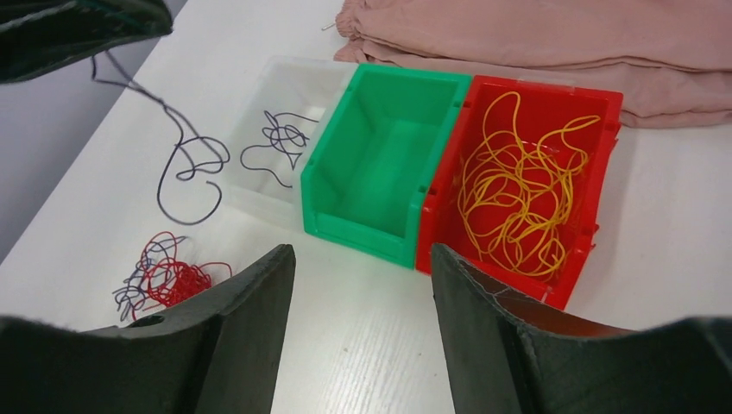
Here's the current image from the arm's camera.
(1) If the pink cloth at [644, 47] were knocked straight sideways toward the farther of the photo's left and right edges, which edge would it head for, left or right?
Solution: left
(2) Would panning the wrist camera slightly left bring the pink cloth at [644, 47] nearer the image centre?
Solution: no
(3) Would the horizontal pixel coordinate of the centre be smaller than that of the red plastic bin at [552, 103]?
Solution: yes
(4) Where should a robot be, right or left of the red plastic bin at [552, 103], to pull it away from the side edge of the picture it's nearest?
Solution: left
